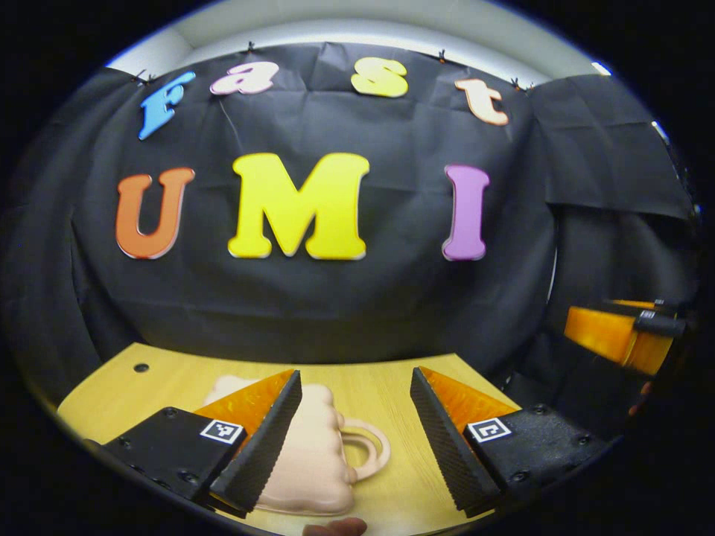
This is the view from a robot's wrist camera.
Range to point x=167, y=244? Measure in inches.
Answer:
17.7
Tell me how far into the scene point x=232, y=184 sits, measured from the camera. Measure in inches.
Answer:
17.9
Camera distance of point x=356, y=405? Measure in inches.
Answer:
17.8
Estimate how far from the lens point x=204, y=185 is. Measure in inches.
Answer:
17.5
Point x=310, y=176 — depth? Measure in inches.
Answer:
18.6
